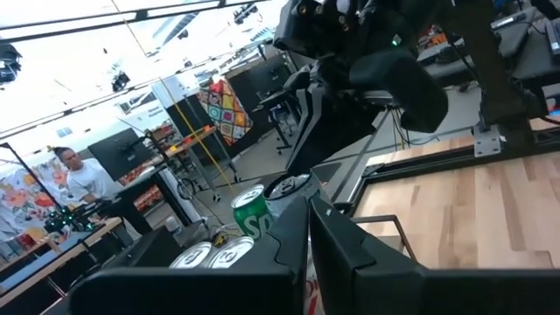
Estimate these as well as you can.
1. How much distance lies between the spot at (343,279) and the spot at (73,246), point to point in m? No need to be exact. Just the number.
2.8
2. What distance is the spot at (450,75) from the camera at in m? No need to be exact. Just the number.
1.0
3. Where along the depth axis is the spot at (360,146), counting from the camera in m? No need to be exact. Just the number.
3.5
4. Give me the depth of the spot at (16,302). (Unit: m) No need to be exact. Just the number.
2.1
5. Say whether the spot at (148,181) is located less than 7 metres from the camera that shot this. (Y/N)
Y.
